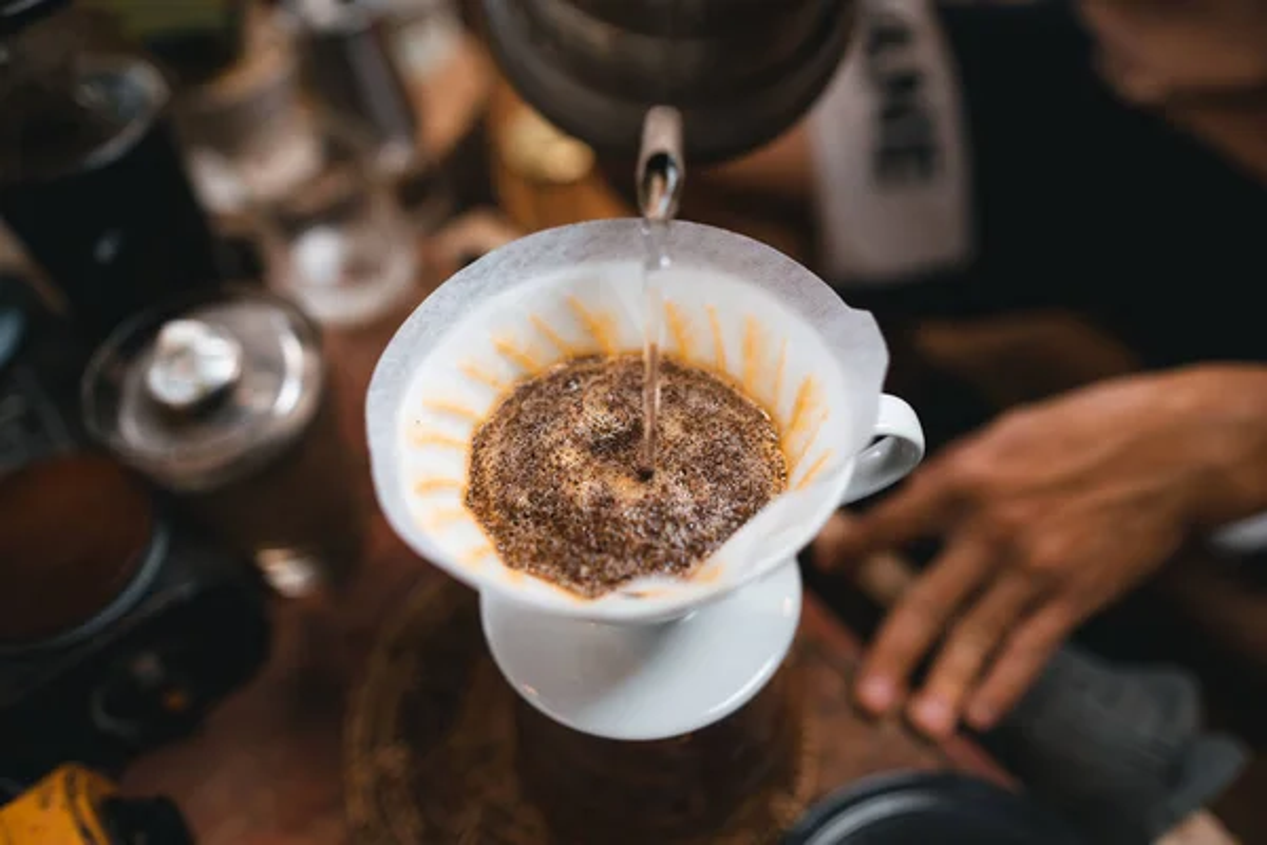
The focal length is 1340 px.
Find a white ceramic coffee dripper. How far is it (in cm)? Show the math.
Location: (706, 326)
Edges: (609, 220), (668, 736)
Size in pixels = √((668 - 609)² + (736 - 220)²) = 519 px
Actual size ≈ 12.0 cm
Depth = focal length · actual size / size in pixels = 1340 · 12.0 / 519 = 31.0 cm
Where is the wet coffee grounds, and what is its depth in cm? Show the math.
Location: (602, 482)
Edges: (467, 491), (780, 453)
Size in pixels = √((780 - 467)² + (491 - 453)²) = 315 px
Actual size ≈ 7.3 cm
Depth = focal length · actual size / size in pixels = 1340 · 7.3 / 315 = 31.1 cm
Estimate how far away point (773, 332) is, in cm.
30.6
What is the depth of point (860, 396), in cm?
28.5
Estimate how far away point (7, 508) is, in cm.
39.1
